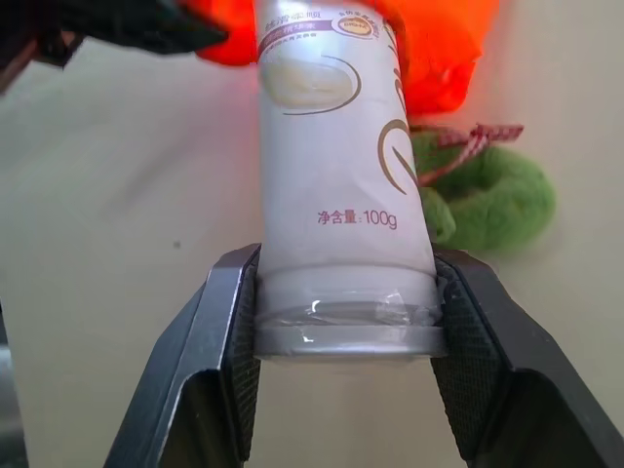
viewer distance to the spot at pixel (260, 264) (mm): 81
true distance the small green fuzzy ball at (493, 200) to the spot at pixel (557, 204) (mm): 44
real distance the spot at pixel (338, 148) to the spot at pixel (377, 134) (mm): 11
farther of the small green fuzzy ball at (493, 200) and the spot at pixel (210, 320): small green fuzzy ball at (493, 200)
